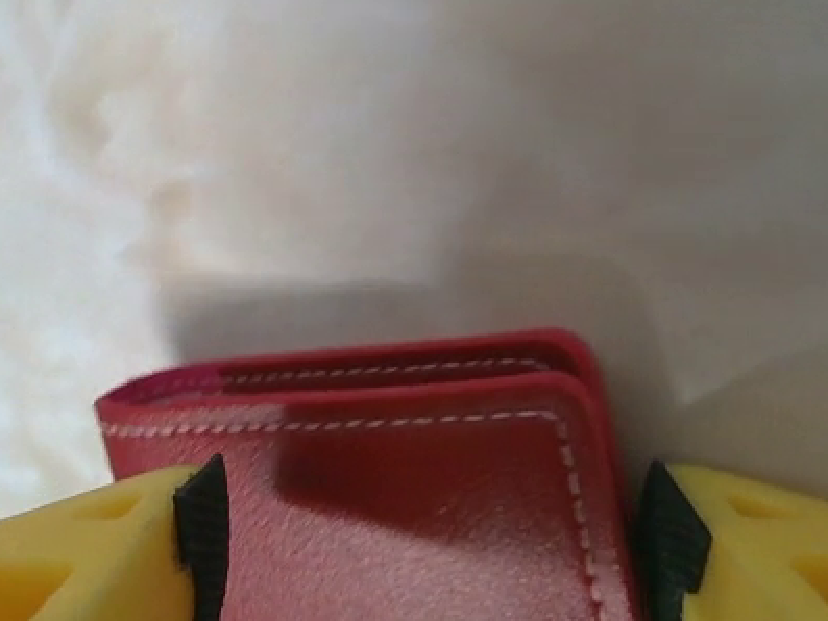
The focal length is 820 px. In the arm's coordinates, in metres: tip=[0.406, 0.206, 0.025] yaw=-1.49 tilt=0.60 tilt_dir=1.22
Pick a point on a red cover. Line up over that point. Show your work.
Red cover: at (424, 488)
Going straight down, the gripper lands at: (449, 491)
Gap right in the image ≈ -0.004 m
Gap up in the image ≈ -0.001 m
Image right, in the arm's axes = (cos(yaw), sin(yaw)) = (cos(-1.49), sin(-1.49)) = (0.081, -0.997)
Image up, in the arm's axes = (-sin(yaw), cos(yaw)) = (0.997, 0.081)
Move = gap right × image right + gap up × image up = -0.004 × (0.081, -0.997) + (-0.001) × (0.997, 0.081) = (-0.001, 0.004) m
Target = tip + move = (0.406, 0.206) + (-0.001, 0.004) = (0.405, 0.210) m
Length of the move = √((-0.001)² + 0.004²) = 0.004 m
Lined up before the move (within 0.02 m)? 0.004 < 0.02, so yes
